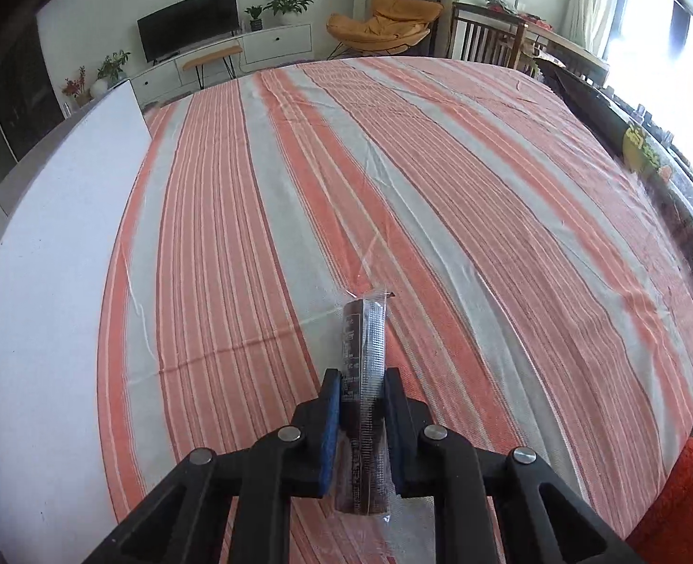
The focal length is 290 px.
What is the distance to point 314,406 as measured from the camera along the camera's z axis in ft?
0.291

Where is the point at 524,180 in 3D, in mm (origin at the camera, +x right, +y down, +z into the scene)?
(161, -96, 219)

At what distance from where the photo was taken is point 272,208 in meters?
0.196

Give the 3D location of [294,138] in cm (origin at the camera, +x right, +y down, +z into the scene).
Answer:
(-5.0, -13.7, 25.1)

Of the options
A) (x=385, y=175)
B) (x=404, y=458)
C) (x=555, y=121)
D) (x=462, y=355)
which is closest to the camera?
(x=404, y=458)

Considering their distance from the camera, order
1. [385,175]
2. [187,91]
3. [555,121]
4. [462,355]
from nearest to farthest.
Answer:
1. [462,355]
2. [385,175]
3. [555,121]
4. [187,91]

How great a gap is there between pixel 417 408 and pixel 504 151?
0.274 meters

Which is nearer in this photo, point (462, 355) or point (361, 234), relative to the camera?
point (462, 355)

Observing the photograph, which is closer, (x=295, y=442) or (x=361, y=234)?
(x=295, y=442)

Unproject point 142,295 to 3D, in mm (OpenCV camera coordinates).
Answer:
(-137, 6, 160)

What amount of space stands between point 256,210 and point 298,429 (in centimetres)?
16.0

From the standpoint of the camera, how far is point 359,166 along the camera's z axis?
0.221 meters

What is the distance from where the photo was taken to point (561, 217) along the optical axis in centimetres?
19.4

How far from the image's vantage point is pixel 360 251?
0.566ft

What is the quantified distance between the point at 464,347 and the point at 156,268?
0.659 feet

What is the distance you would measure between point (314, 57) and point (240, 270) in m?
2.768

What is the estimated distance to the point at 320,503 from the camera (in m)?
0.099

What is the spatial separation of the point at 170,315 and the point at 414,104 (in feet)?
1.104

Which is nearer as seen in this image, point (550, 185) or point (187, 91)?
point (550, 185)

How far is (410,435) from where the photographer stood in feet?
0.249

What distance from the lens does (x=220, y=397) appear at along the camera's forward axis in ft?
0.414

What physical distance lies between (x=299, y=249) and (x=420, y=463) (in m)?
0.138

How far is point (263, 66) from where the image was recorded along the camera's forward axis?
76.74 inches
